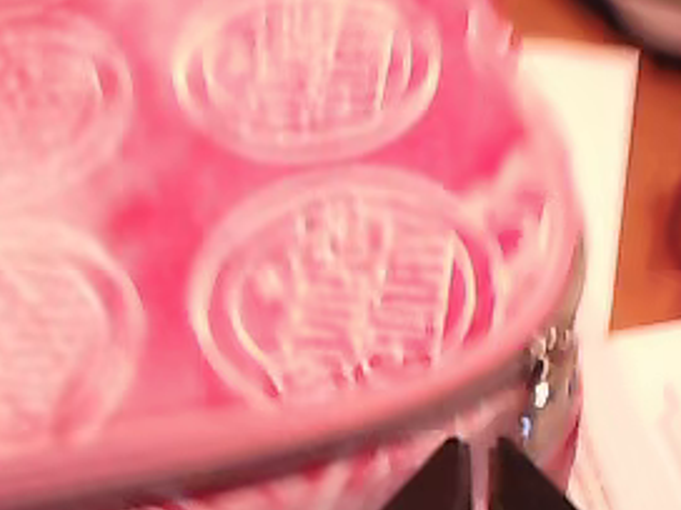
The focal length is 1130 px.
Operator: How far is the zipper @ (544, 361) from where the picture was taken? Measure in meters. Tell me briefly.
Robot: About 0.207 m.
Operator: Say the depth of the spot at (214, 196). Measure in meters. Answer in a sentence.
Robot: It's 0.218 m away.
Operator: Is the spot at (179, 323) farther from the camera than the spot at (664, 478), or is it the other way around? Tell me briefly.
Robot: Probably the spot at (664, 478).
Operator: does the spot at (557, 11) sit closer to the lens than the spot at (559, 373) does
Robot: no
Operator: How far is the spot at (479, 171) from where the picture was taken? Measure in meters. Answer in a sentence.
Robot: I'd estimate 0.221 m.
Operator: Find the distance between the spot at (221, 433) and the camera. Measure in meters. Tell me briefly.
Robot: Maybe 0.187 m.
